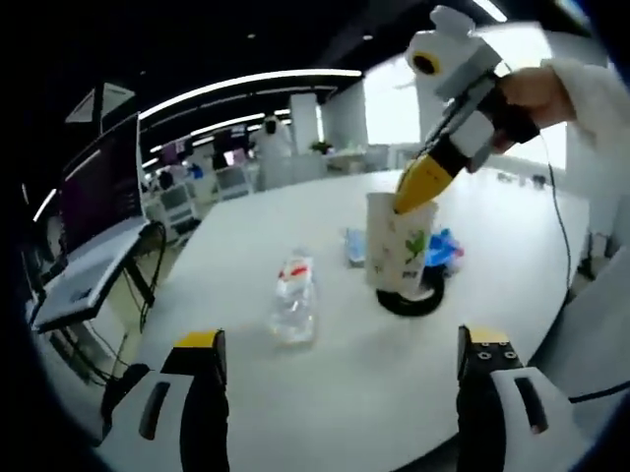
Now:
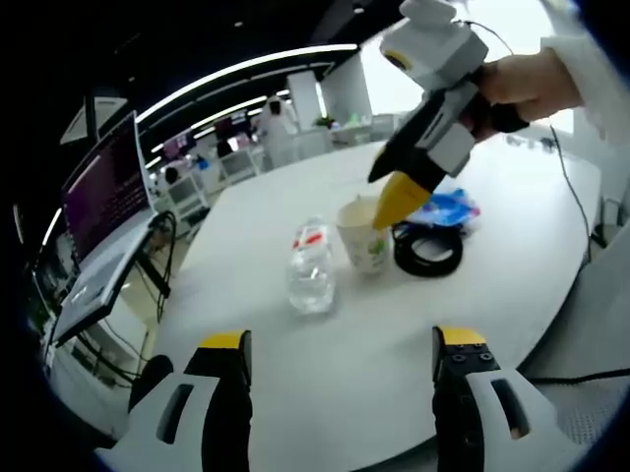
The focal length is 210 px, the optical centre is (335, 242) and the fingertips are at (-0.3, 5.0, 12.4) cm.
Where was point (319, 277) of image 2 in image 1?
[299, 310]
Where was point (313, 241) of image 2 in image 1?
[297, 273]
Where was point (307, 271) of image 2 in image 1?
[289, 303]
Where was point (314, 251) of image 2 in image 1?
[297, 284]
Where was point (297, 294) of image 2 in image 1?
[279, 323]
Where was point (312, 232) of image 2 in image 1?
[297, 264]
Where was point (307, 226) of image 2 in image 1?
[293, 257]
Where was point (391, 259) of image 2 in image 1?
[374, 296]
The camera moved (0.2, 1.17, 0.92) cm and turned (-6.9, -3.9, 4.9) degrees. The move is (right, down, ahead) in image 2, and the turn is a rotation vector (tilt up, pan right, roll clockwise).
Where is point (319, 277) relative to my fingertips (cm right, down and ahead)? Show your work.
Same point in image 1: (299, 310)
Lens distortion: small
Without the rotation = (299, 310) rotated by (6.9, 3.9, -4.9) degrees = (319, 285)
Parallax in y = 285 - 277 = 8 px, too small to triangulate
Depth ≈ 24.3 cm
Right of the camera ≈ -2.0 cm
Down from the camera ≈ 4.2 cm
From the fingertips = (right, down, depth) - fingertips = (-2.0, 4.2, 24.3) - (-0.3, 5.0, 12.4) = (-1.7, -0.8, 11.9) cm
Between the fingers? no
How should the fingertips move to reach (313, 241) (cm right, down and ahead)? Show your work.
Same point in image 1: (297, 273)
Lens distortion: small
Without the rotation = (297, 273) rotated by (6.9, 3.9, -4.9) degrees = (314, 250)
Parallax in y = 250 - 241 = 9 px, too small to triangulate
Depth ≈ 26.3 cm
Right of the camera = (x - centre x) × depth / focal length = (313 - 335) × 26.3 / 210 = -2.8 cm
Down from the camera = (y - centre y) × depth / focal length = (241 - 242) × 26.3 / 210 = -0.1 cm
From the fingertips = (right, down, depth) - fingertips = (-2.8, -0.1, 26.3) - (-0.3, 5.0, 12.4) = (-2.5, -5.1, 13.9) cm
Between the fingers? no
